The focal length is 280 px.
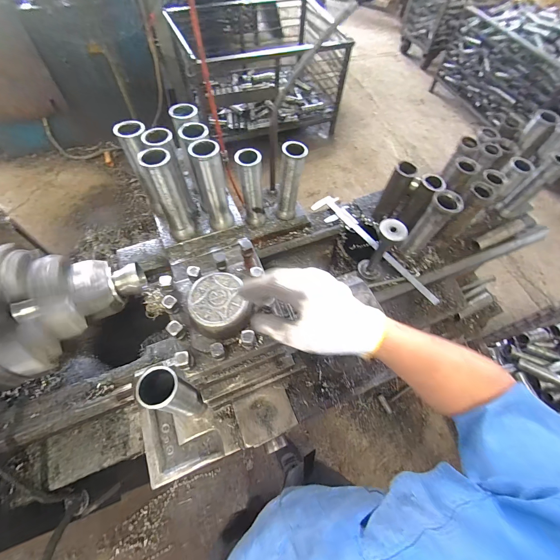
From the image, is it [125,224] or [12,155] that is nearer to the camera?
[125,224]

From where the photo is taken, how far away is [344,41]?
1749 mm

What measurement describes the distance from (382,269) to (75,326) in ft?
2.066

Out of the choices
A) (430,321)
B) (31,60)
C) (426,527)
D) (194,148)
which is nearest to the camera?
(426,527)

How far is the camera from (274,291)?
0.296 m

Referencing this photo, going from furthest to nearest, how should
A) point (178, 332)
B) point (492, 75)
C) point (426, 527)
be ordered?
point (492, 75) > point (178, 332) > point (426, 527)

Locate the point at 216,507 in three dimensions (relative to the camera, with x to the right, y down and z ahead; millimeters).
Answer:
(-253, 912, 1152)

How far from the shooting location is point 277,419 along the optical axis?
50.2cm

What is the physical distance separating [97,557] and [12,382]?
1095mm

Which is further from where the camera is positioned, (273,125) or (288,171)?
(273,125)

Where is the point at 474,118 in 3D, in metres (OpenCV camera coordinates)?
(1.472, -1.224, 2.116)

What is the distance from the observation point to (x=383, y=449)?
124.8 centimetres

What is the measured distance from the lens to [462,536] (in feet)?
0.696

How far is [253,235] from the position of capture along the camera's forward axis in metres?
0.714

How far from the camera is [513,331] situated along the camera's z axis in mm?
1203

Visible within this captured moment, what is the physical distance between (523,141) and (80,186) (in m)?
2.237

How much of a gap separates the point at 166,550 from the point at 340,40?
2.716 meters

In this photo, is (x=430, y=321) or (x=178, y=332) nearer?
(x=178, y=332)

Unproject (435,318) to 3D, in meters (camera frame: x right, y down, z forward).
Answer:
(0.417, 0.104, 0.755)

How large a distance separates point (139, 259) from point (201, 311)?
0.371 m

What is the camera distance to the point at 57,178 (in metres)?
1.877

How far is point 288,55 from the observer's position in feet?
7.034

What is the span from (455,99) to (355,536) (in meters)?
2.825
